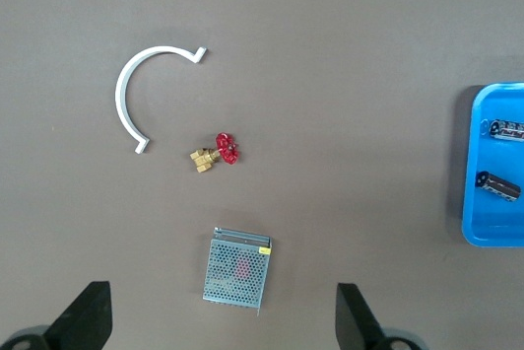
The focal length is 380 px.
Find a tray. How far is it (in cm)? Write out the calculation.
Location: (494, 222)
Edges: (510, 83), (510, 245)
Apparent span = 245 - 83 = 162 px
Physical span ≈ 26.3 cm
Distance from the camera = focal length · physical span / apparent span = 380 · 26.3 / 162 = 61.7 cm
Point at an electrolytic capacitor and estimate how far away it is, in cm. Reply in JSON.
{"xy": [488, 180], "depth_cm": 60.4}
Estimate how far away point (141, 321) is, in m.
0.69
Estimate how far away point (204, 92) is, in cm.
62.2
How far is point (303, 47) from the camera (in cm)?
60.5
